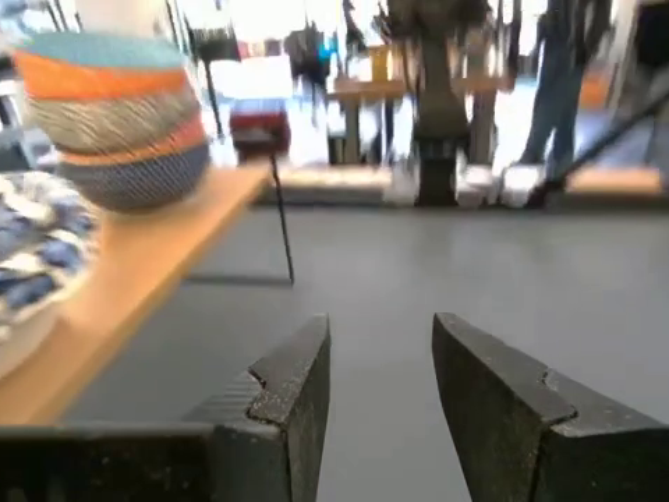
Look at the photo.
Input: what is distance between pixel 84,176 and pixel 538,257
Give it in inches.
Output: distance from pixel 84,176 to pixel 538,257 is roughly 20.3 in
Input: Work out how far pixel 45,103 is from the camera's viewpoint. Give it in inches.
Output: From the viewpoint of this photo, pixel 45,103 is 12.3 in away.
Input: Hey, which is nearer the camera, pixel 172,234 or pixel 538,257?
Output: In this photo, of pixel 172,234 and pixel 538,257, the one closer to the camera is pixel 172,234.
Input: Can you tell how far pixel 87,265 is from the camera? Give it in inches.
Output: The estimated depth of pixel 87,265 from the camera is 8.9 in.
Input: depth of pixel 446,232
Give it in inches.
Output: From the look of it, pixel 446,232 is 26.5 in from the camera.
